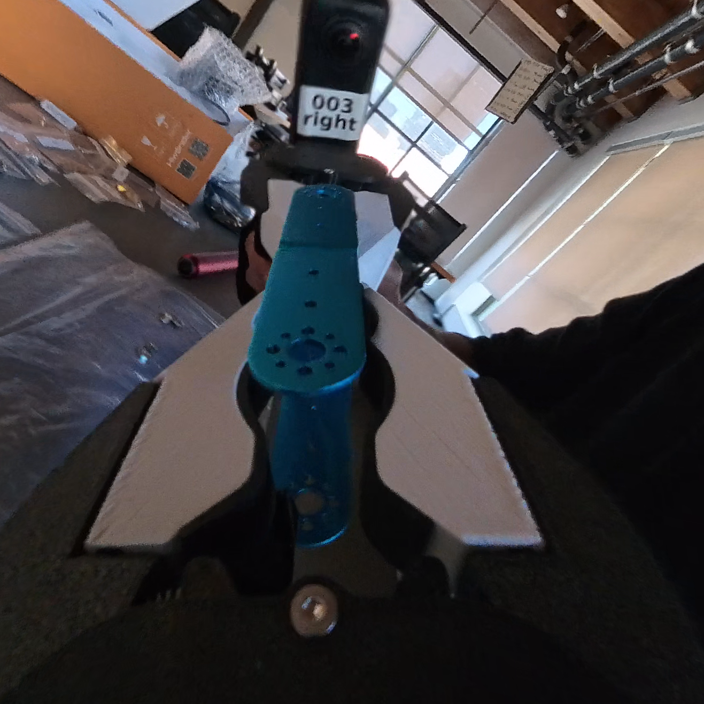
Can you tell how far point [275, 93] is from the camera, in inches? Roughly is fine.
Close to 103 inches.
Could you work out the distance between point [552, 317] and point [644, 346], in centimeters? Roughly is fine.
Around 358 centimeters.
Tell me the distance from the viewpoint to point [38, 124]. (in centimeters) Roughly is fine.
That's 34 centimeters.
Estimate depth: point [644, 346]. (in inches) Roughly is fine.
Approximately 14 inches.
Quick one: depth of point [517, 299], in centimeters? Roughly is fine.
I'd estimate 437 centimeters.
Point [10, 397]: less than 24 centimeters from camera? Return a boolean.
True
